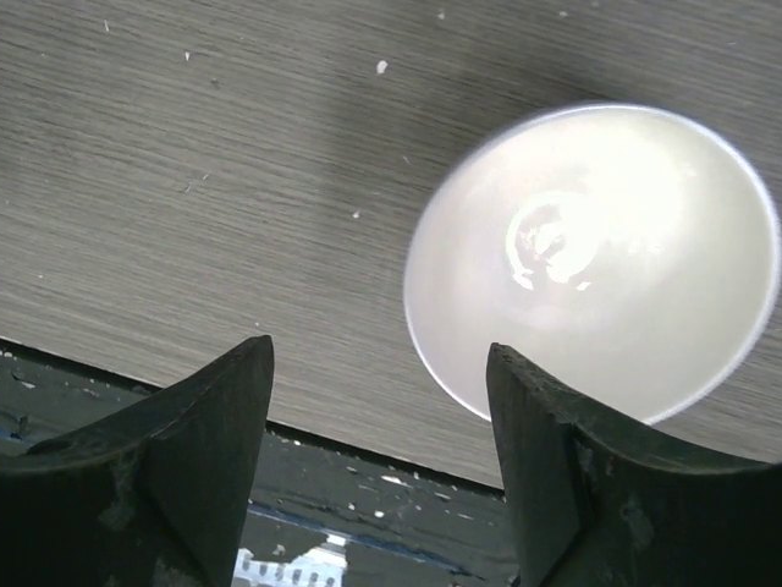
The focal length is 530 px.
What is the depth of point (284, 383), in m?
0.28
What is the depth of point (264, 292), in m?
0.26
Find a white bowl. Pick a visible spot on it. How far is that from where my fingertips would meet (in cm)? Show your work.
Where the fingertips would meet: pixel (375, 355), depth: about 14.9 cm
White bowl: pixel (598, 247), depth: about 20.8 cm
Ahead = object depth - fingertip depth = 20.8 - 14.9 = 5.9 cm
Right of the fingertips: about 8.6 cm
Down from the fingertips: about -3.6 cm
Straight-line distance = sqrt(ahead^2 + right^2 + down^2) = sqrt(5.9^2 + 8.6^2 + (-3.6)^2) = 11.0 cm
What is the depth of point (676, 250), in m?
0.19
